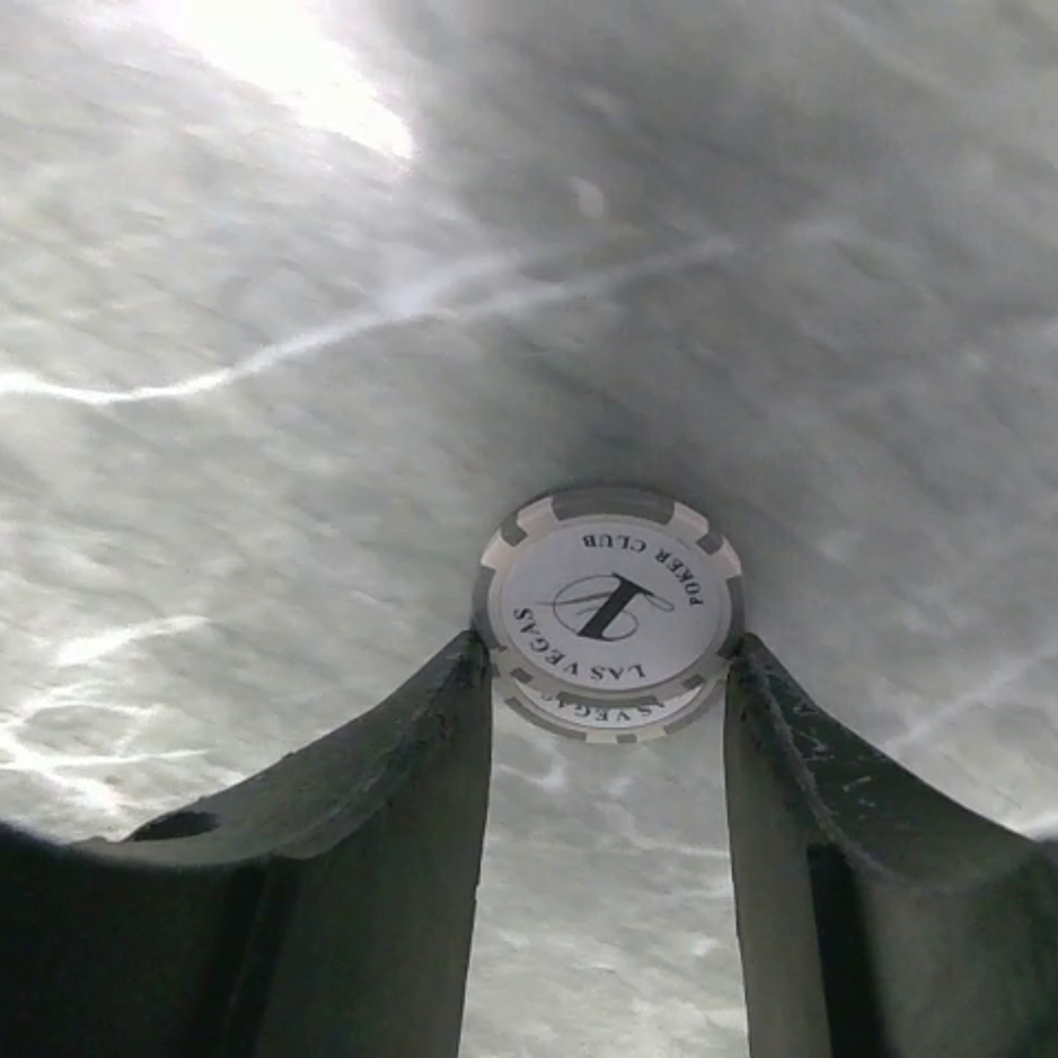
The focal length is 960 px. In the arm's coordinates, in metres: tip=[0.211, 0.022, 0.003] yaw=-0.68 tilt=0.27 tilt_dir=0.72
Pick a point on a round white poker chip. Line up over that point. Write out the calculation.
Round white poker chip: pixel (613, 602)
Going straight down, the gripper lands at: (615, 646)
Offset right in the picture ≈ 0.001 m
Offset up in the picture ≈ 0.012 m
Picture right, in the arm's axes = (cos(yaw), sin(yaw)) = (cos(-0.68), sin(-0.68)) = (0.778, -0.629)
Picture up, in the arm's axes = (-sin(yaw), cos(yaw)) = (0.629, 0.778)
Move = offset right * picture right + offset up * picture up = 0.001 * (0.778, -0.629) + 0.012 * (0.629, 0.778) = (0.008, 0.009) m
Target = tip + move = (0.211, 0.022) + (0.008, 0.009) = (0.219, 0.031) m
Length of the move = sqrt(0.008^2 + 0.009^2) = 0.012 m
Lined up before moving (within 0.02 m)? 0.012 < 0.02, so yes
